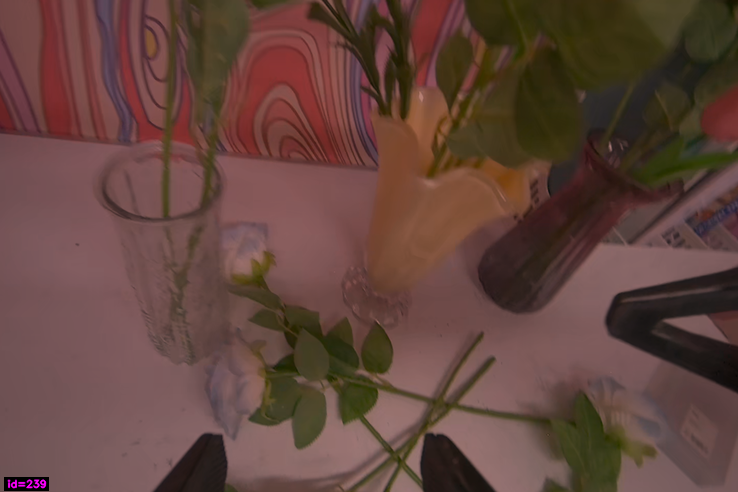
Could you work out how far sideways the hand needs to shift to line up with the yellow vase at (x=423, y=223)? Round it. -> 9 cm right
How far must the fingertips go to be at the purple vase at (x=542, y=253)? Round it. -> 44 cm
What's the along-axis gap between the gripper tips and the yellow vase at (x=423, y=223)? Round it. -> 21 cm
